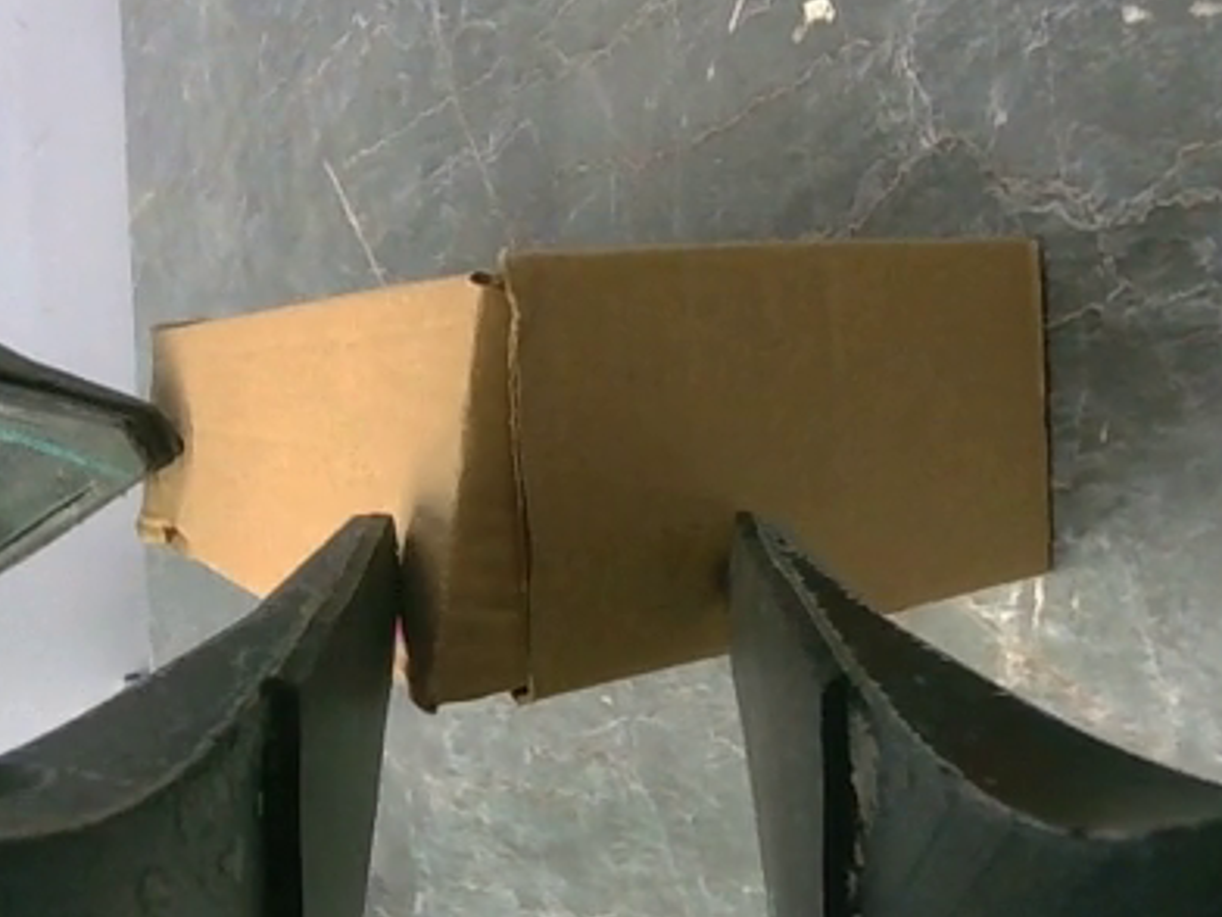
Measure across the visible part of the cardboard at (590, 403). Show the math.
True size ≈ 5.0 cm
Opposite edges: (578, 255), (614, 677)
Apparent size = √((614 − 578)² + (677 − 255)²) = 424 px
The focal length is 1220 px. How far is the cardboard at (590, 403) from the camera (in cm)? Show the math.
Distance from the camera = focal length × true size / apparent size = 1220 × 5.0 / 424 = 14.4 cm
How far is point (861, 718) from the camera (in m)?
0.088
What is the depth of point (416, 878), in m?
0.409
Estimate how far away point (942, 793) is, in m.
0.069
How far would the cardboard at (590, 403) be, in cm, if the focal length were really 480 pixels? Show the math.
Distance from the camera = focal length × true size / apparent size = 480 × 5.0 / 424 = 5.7 cm
